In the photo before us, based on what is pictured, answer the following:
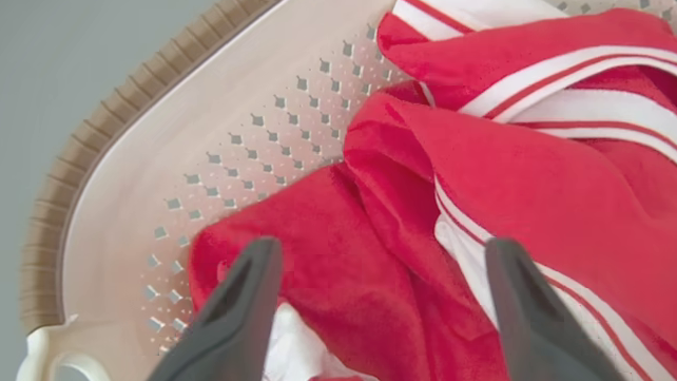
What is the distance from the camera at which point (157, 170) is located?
205 millimetres

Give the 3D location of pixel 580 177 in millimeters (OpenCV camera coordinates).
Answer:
(81, -4, 166)

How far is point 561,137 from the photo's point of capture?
188mm

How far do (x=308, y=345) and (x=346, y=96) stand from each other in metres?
0.115

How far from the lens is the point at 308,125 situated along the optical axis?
0.242 meters

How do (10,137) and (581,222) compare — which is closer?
(581,222)

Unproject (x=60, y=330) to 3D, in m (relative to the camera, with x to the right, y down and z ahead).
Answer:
(-0.088, 0.045, 0.169)

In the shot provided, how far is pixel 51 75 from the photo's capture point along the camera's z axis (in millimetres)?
375

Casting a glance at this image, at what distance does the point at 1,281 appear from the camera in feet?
1.090

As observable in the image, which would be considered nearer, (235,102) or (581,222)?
(581,222)

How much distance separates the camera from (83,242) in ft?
0.628

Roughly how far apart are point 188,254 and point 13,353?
0.537ft

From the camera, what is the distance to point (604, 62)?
0.611 ft

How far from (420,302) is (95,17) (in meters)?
0.315

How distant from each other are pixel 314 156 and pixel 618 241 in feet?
0.484

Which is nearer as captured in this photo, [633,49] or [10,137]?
[633,49]

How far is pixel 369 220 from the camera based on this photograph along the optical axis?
225mm

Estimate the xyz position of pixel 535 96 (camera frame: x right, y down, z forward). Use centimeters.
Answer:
(7.5, -3.6, 19.2)

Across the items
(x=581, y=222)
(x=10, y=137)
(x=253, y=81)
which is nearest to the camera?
(x=581, y=222)

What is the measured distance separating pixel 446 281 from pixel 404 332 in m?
0.027

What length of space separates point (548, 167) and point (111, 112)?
5.87 inches

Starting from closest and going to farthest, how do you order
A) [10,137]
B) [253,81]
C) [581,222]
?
1. [581,222]
2. [253,81]
3. [10,137]

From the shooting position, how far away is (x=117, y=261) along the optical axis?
204 mm
